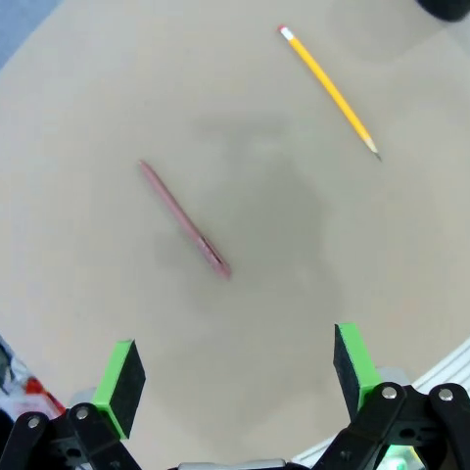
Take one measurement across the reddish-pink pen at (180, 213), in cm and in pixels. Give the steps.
True size ≈ 14.5 cm
Endpoints: (140, 161), (229, 278)
Size in pixels = √((229 - 140)² + (278 - 161)²) = 147 px
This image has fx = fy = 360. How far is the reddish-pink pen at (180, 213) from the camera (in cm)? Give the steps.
Depth = focal length · true size / size in pixels = 360 · 14.5 / 147 = 35.5 cm
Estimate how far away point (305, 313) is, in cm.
35.8
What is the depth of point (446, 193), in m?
0.32
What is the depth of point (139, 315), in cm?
37.2
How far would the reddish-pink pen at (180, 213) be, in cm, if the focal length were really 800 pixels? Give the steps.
Depth = focal length · true size / size in pixels = 800 · 14.5 / 147 = 78.9 cm
